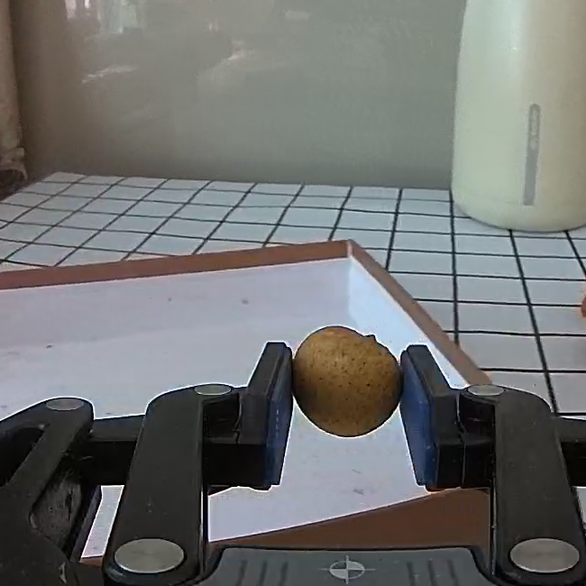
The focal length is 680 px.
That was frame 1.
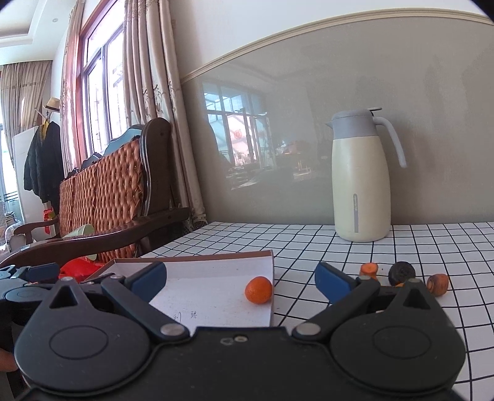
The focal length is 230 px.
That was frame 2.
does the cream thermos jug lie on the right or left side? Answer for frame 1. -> right
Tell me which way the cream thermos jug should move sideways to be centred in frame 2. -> left
